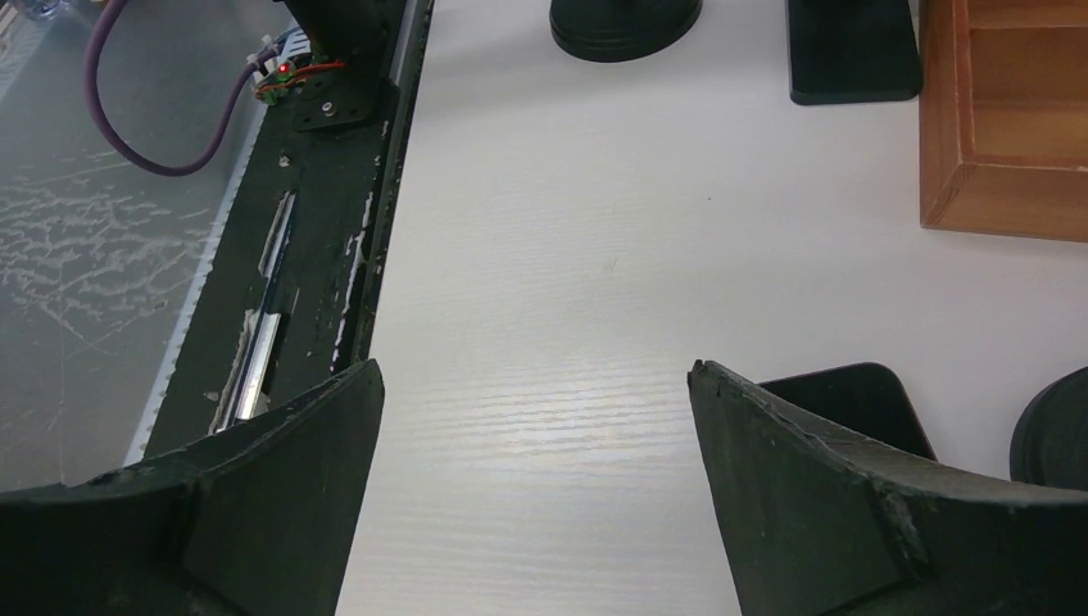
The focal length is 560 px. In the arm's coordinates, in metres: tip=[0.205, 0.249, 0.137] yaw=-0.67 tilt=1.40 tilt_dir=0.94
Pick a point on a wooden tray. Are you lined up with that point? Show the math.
Wooden tray: at (1002, 45)
Going straight down, the gripper lands at: (593, 477)
Error right in the picture ≈ 0.220 m
Error up in the picture ≈ 0.194 m
Picture right, in the arm's axes = (cos(yaw), sin(yaw)) = (cos(-0.67), sin(-0.67)) = (0.784, -0.621)
Picture up, in the arm's axes = (-sin(yaw), cos(yaw)) = (0.621, 0.784)
Move = error right × picture right + error up × picture up = 0.220 × (0.784, -0.621) + 0.194 × (0.621, 0.784) = (0.293, 0.015) m
Target = tip + move = (0.205, 0.249) + (0.293, 0.015) = (0.498, 0.264) m
Length of the move = √(0.293² + 0.015²) = 0.293 m
Lined up (within 0.02 m)? 0.293 ≥ 0.02, so no
